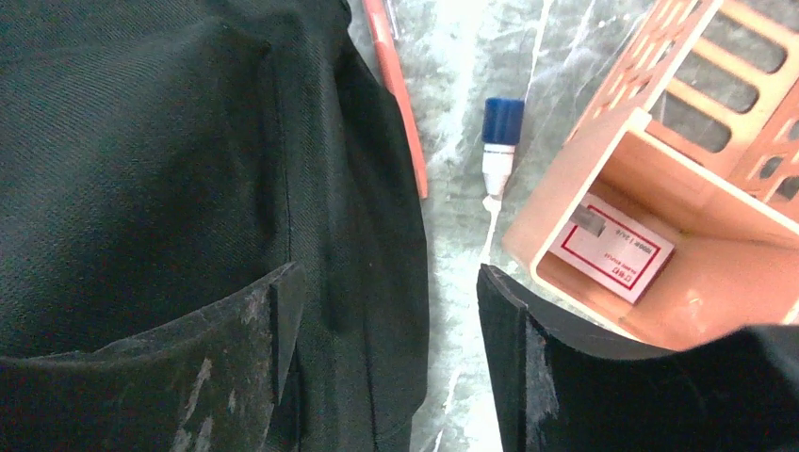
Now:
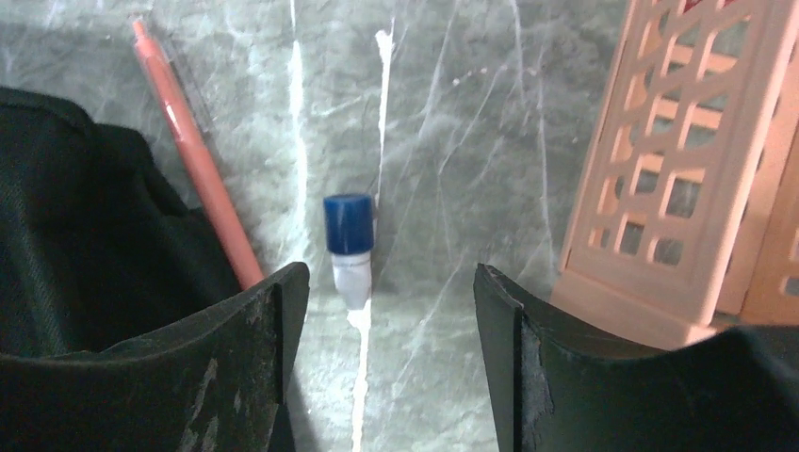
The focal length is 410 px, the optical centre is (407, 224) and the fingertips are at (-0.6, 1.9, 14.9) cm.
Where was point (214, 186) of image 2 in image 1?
[398, 83]
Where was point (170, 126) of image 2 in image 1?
[372, 31]
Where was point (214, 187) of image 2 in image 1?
[398, 84]
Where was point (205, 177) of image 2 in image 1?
[393, 74]
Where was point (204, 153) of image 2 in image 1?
[394, 55]
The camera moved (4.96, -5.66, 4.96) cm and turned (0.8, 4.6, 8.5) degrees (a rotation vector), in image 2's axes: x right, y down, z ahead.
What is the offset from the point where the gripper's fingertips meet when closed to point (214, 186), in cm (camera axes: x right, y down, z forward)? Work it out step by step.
In image 1: (398, 83)
Lens distortion: small
Corrected for the turn = (398, 83) rotated by (-0.8, -4.6, -8.5) degrees = (345, 94)
Parallax in x = 345 - 214 = 131 px
Pixels from centre = 345 - 407 = -62 px
Depth = (focal length * move right - pixels from centre * move ahead) / parallax = (410 * 4.96 - (-62) * 4.96) / 131 = (2033.6 - (-307.52)) / 131 = 2341.12 / 131 = 17.9 cm
Right of the camera = (x - centre x) * depth / focal length = (214 - 407) * 17.9 / 410 = -8.4 cm
Down from the camera = (y - centre y) * depth / focal length = (186 - 224) * 17.9 / 410 = -1.7 cm
Offset = (right, down, depth) - fingertips = (-8.4, -1.7, 17.9) - (-0.6, 1.9, 14.9) = (-7.8, -3.6, 3.0) cm
Is that point where the fingertips would close? no
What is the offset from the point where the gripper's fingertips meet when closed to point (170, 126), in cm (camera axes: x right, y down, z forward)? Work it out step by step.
In image 1: (372, 31)
Lens distortion: small
Corrected for the turn = (372, 31) rotated by (-0.8, -4.6, -8.5) degrees = (311, 45)
Parallax in x = 311 - 170 = 141 px
Pixels from centre = 311 - 407 = -96 px
Depth = (focal length * move right - pixels from centre * move ahead) / parallax = (410 * 4.96 - (-96) * 4.96) / 141 = (2033.6 - (-476.16)) / 141 = 2509.76 / 141 = 17.8 cm
Right of the camera = (x - centre x) * depth / focal length = (170 - 407) * 17.8 / 410 = -10.3 cm
Down from the camera = (y - centre y) * depth / focal length = (126 - 224) * 17.8 / 410 = -4.3 cm
Offset = (right, down, depth) - fingertips = (-10.3, -4.3, 17.8) - (-0.6, 1.9, 14.9) = (-9.7, -6.2, 2.9) cm
Is that point where the fingertips would close? no
